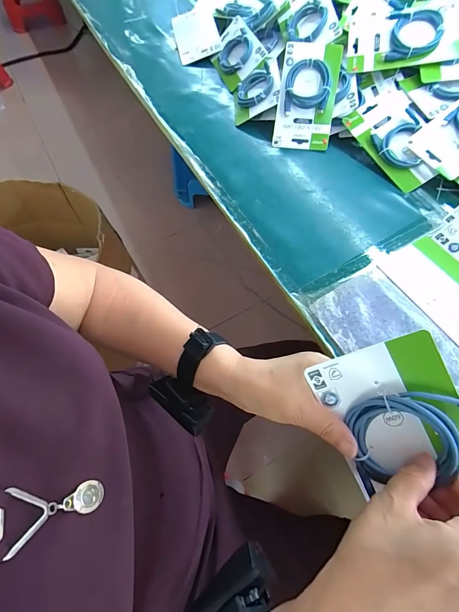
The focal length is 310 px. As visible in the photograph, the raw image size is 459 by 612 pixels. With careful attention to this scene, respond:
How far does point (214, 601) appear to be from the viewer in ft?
0.773

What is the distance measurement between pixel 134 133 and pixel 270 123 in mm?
1551

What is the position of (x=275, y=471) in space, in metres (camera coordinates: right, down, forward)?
(0.144, 0.513, 0.961)

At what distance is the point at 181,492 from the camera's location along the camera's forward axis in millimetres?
361

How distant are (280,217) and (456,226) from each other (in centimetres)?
25.0

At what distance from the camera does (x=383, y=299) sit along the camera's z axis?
1.357 ft

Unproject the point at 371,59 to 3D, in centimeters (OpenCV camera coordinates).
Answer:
(25.1, -43.5, 54.9)

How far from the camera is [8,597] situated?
15.0 cm

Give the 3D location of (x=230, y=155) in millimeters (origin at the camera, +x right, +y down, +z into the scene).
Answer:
(1, -271, 559)

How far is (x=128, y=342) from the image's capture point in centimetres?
32.8

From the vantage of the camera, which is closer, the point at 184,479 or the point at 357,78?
the point at 184,479

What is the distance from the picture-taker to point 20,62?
6.729 ft

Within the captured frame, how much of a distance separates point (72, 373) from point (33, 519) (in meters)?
0.083

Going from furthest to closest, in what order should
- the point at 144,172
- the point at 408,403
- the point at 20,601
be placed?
the point at 144,172
the point at 408,403
the point at 20,601

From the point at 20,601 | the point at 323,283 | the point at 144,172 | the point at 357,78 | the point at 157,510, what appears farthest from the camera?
the point at 144,172

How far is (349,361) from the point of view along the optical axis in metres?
0.253

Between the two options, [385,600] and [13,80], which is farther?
[13,80]

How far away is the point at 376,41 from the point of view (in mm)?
544

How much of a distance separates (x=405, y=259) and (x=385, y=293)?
7.2cm

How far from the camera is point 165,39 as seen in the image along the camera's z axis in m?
0.771

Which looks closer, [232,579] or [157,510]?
[232,579]

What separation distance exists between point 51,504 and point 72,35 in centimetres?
286.8

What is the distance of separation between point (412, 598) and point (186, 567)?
251 mm
